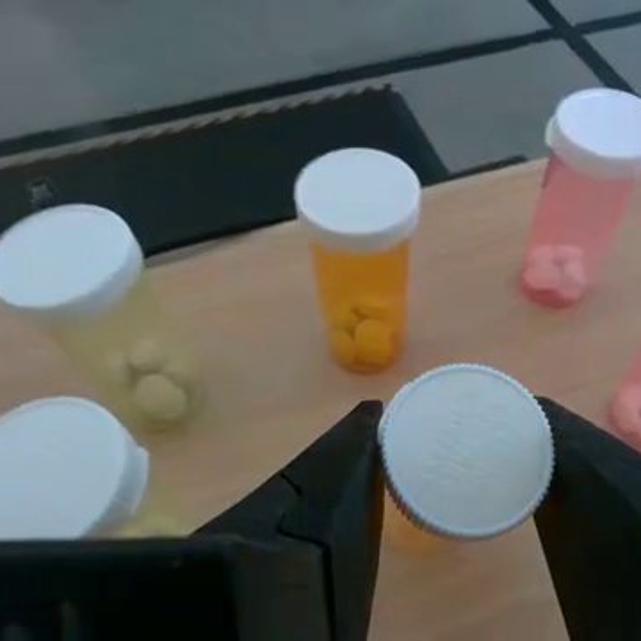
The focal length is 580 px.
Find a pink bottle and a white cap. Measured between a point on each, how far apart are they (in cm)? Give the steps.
Pink bottle: pixel (604, 134), depth ≈ 13.5 cm
White cap: pixel (355, 186), depth ≈ 12.4 cm
Gap in the image plane ≈ 6.0 cm
Depth gap = 13.5 - 12.4 = 1.1 cm
Total distance = √(gap in the image plane² + depth gap²) = √(6.0² + 1.1²) = 6.1 cm
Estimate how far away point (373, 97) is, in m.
1.684
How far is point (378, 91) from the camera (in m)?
1.701
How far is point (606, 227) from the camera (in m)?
0.156
